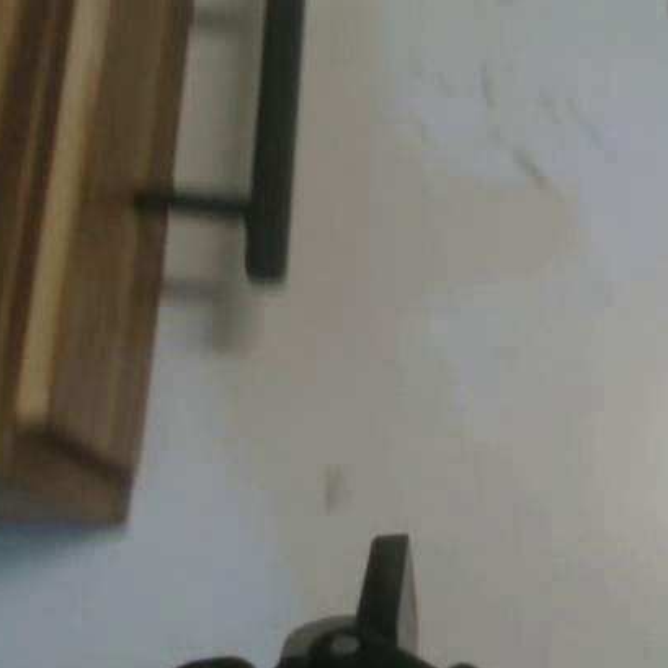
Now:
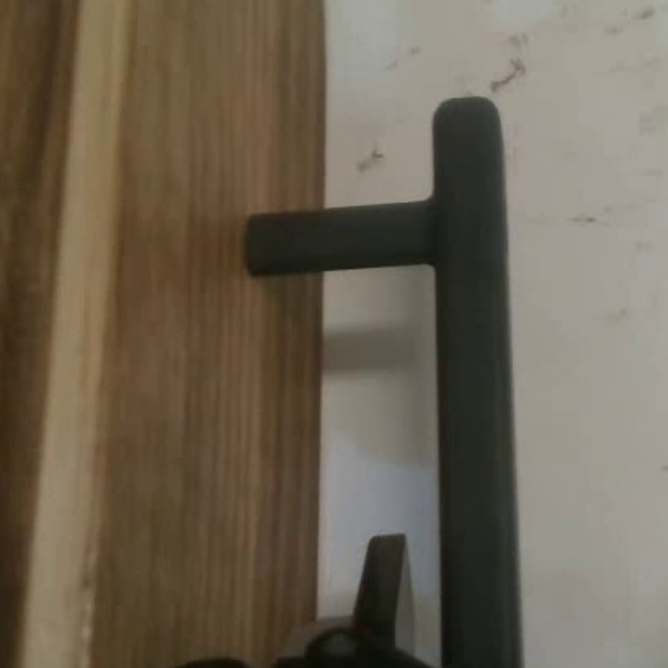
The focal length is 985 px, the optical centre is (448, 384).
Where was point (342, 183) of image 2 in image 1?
out of view
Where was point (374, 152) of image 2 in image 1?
out of view
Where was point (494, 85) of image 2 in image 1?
out of view
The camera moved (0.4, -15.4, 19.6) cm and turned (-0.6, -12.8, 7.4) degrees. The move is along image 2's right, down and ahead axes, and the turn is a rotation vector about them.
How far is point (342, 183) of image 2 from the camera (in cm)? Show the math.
Match in image 1: out of view, so can't triangulate
Depth ≈ 28.8 cm
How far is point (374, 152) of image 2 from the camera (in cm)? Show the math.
Match in image 1: out of view, so can't triangulate
Depth ≈ 28.9 cm
